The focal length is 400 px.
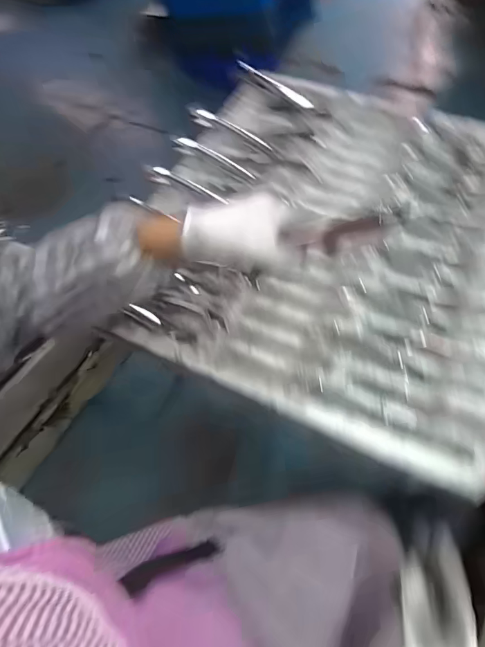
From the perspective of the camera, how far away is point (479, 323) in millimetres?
461

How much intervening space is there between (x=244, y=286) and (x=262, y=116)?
376mm

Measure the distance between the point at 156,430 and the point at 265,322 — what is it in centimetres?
94.4

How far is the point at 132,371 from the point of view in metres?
1.41

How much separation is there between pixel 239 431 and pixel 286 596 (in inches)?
34.19

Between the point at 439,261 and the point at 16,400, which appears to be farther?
the point at 16,400

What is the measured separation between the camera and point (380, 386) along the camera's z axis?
48.2 cm

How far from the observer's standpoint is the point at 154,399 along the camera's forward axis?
140.6cm

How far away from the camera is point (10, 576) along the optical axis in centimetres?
27.7

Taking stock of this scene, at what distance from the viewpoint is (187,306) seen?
0.53 meters

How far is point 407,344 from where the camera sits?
48.5cm

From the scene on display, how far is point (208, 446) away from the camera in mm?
1372

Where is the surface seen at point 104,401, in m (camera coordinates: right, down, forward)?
(-0.395, 0.216, 1.402)

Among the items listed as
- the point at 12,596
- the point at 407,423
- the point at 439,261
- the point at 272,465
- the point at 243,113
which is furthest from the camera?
the point at 272,465

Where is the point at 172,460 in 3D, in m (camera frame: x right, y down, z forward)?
(-0.186, 0.393, 1.375)

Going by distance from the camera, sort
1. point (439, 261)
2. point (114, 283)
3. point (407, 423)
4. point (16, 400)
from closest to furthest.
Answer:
point (114, 283) → point (407, 423) → point (439, 261) → point (16, 400)

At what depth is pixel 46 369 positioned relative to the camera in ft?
2.73

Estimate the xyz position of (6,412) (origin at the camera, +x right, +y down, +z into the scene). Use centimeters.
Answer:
(-38.0, 13.3, 81.1)

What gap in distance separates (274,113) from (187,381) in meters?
0.93

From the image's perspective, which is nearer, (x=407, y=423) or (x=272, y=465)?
(x=407, y=423)

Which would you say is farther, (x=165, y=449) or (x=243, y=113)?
(x=165, y=449)

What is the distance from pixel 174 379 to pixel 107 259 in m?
1.08

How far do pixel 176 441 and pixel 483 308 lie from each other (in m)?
1.11
